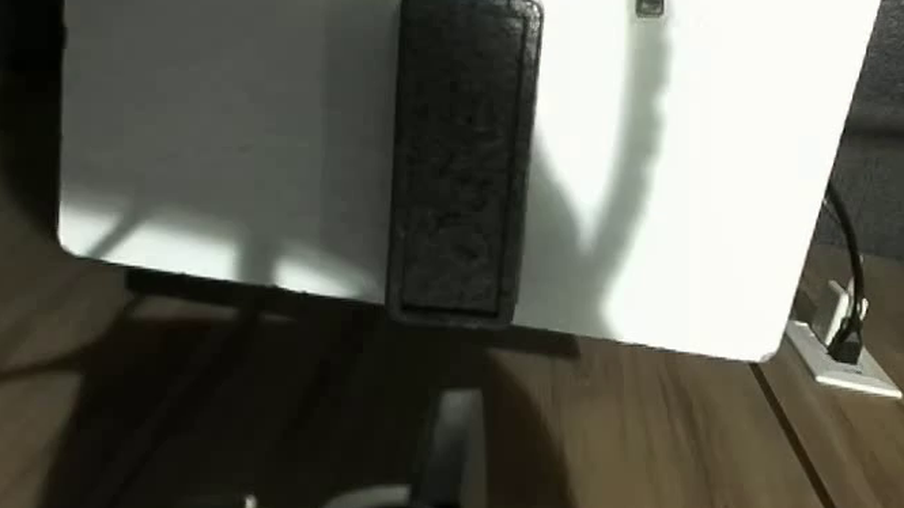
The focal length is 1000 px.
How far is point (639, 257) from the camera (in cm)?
40.5
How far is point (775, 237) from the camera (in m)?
0.41
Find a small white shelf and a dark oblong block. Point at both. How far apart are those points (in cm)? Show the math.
Small white shelf: at (227, 103), depth ≈ 38.4 cm
Dark oblong block: at (464, 158), depth ≈ 37.9 cm
Difference in the image plane ≈ 9.4 cm
Depth difference = 38.4 − 37.9 = 0.5 cm
Distance = √(difference in the image plane² + depth difference²) = √(9.4² + 0.5²) = 9.4 cm
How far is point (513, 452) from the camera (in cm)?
63.4
